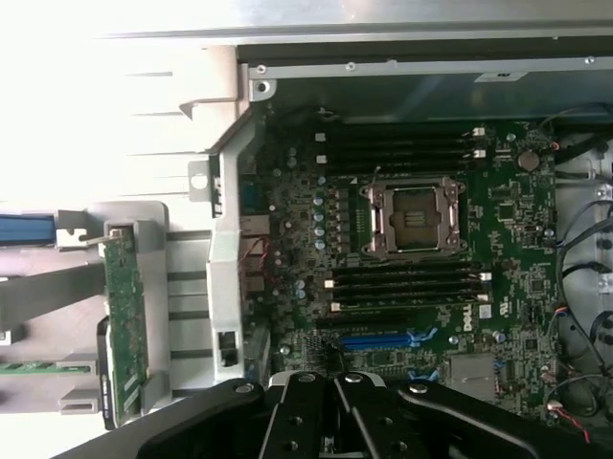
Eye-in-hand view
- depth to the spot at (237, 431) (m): 0.094
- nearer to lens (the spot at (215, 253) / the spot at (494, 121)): spot at (215, 253)
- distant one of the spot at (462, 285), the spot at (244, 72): spot at (462, 285)
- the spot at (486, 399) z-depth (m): 0.365
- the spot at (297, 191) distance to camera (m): 0.358
